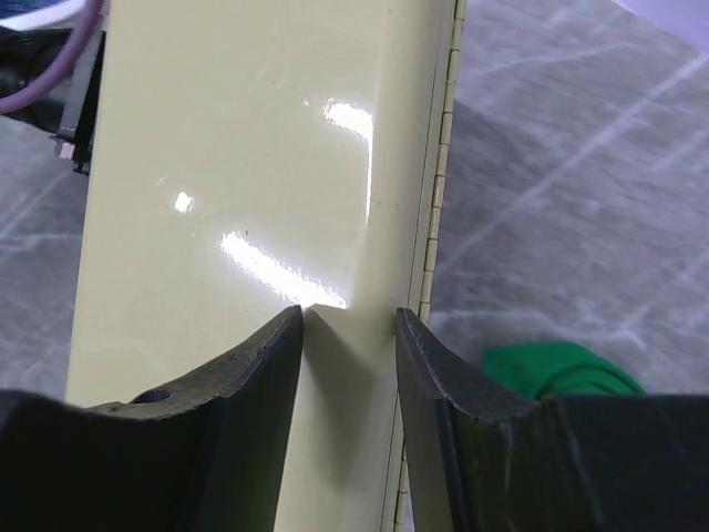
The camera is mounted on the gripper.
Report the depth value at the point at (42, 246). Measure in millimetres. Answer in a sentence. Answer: The point at (42, 246) is at a depth of 406mm.
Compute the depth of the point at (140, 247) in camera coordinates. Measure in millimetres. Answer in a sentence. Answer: The point at (140, 247) is at a depth of 174mm.
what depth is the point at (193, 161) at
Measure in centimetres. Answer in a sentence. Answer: The distance from the camera to the point at (193, 161) is 16.7cm.
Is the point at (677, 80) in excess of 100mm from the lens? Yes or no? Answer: yes
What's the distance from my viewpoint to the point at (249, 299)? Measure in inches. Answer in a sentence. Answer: From the viewpoint of this photo, the point at (249, 299) is 6.2in away.
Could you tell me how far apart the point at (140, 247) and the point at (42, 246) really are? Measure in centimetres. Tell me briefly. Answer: Straight-line distance, the point at (140, 247) to the point at (42, 246): 31.5cm.
